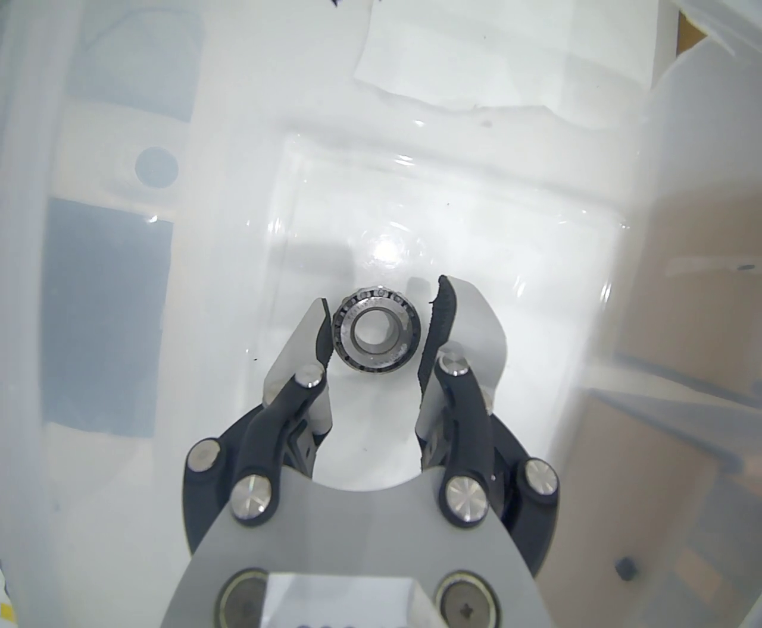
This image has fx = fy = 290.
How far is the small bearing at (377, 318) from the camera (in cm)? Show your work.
True size ≈ 3.7 cm
Opposite edges: (377, 287), (377, 373)
Apparent size = 373 − 287 = 86 px
Distance = focal length × true size ÷ apparent size = 290 × 3.7 ÷ 86 = 12.5 cm
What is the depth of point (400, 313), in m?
0.121
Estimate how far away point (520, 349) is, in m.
0.140
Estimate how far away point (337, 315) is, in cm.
12.1
